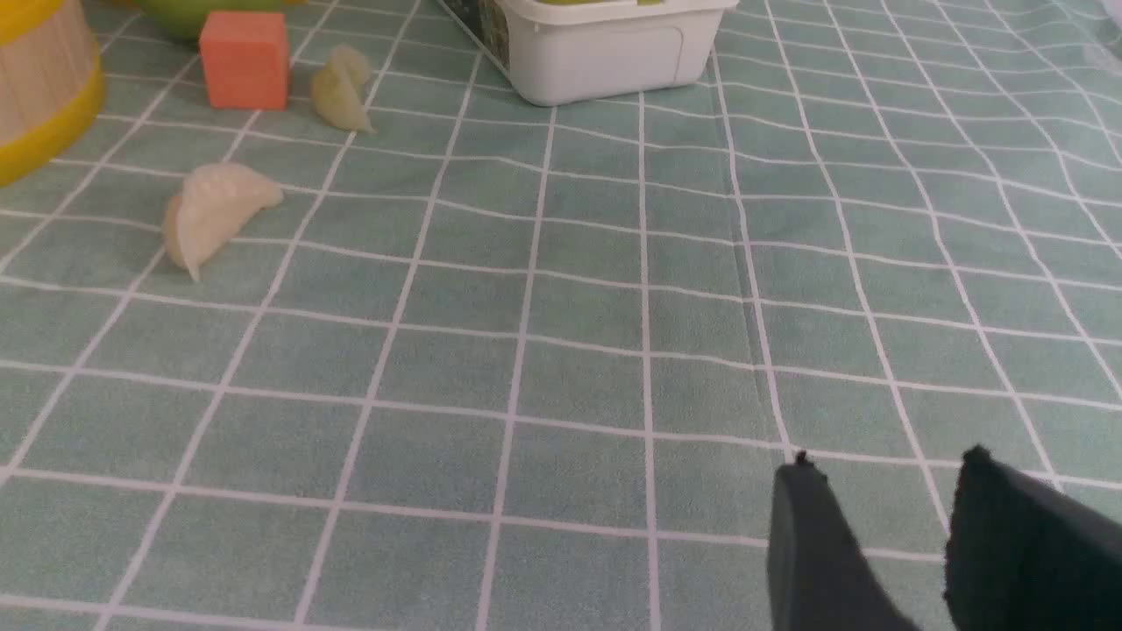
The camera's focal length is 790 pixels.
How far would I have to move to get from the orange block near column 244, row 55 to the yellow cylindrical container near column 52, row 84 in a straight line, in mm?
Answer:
Going straight from the orange block near column 244, row 55 to the yellow cylindrical container near column 52, row 84 covers 81 mm.
